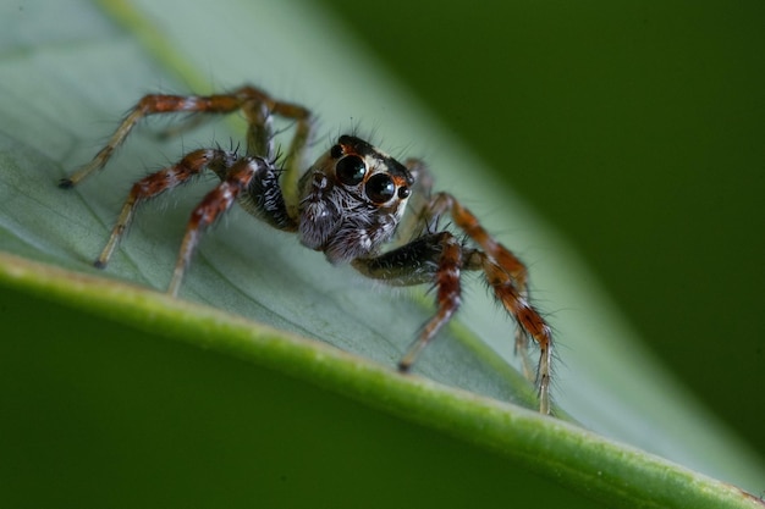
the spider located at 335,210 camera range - 38 millimetres.
